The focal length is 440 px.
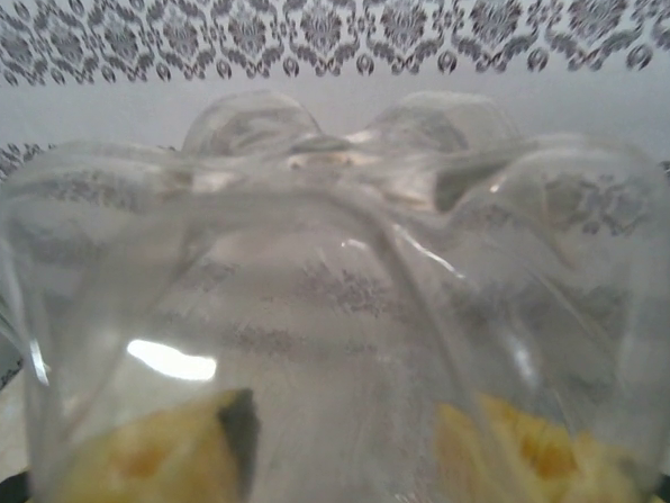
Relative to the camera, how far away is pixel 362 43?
0.32m

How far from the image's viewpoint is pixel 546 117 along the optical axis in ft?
1.04

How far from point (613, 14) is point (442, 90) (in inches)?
4.44

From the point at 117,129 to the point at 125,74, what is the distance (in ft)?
0.22

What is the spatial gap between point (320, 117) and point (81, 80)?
0.776ft

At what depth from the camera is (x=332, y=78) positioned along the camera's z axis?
1.135 ft

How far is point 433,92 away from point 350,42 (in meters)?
0.07

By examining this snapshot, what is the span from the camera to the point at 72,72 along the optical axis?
413mm

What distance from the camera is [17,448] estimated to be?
24.89 inches

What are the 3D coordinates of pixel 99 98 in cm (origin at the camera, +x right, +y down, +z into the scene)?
(-22.6, -14.7, 42.5)

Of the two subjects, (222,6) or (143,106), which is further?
(143,106)

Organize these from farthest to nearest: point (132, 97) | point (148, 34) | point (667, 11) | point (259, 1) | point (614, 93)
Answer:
point (132, 97)
point (148, 34)
point (259, 1)
point (614, 93)
point (667, 11)

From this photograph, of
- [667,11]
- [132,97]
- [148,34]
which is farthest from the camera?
[132,97]

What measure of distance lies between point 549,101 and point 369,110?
13.3 centimetres

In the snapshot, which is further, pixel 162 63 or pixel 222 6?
pixel 162 63

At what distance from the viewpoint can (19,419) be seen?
2.197 feet

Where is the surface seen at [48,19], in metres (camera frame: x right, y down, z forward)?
(-0.248, -0.201, 0.383)

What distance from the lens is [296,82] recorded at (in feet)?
1.17

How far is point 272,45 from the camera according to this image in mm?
342

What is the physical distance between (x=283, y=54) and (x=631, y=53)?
241 mm

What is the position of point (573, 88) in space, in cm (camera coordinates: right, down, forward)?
(16.5, -11.2, 29.9)

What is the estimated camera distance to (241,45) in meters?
0.35

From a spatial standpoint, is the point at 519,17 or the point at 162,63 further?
the point at 162,63
